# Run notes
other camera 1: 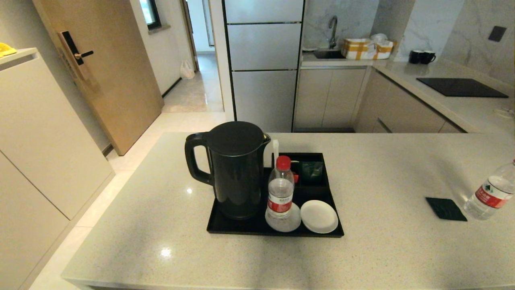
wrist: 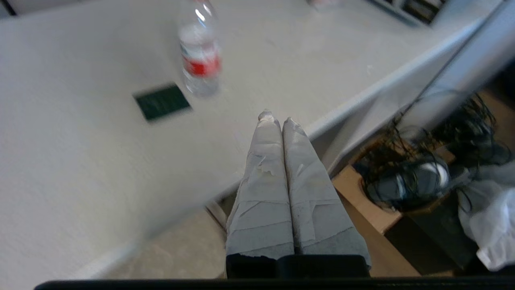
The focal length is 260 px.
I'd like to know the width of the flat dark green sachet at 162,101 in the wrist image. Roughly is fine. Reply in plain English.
Just about 3 inches.
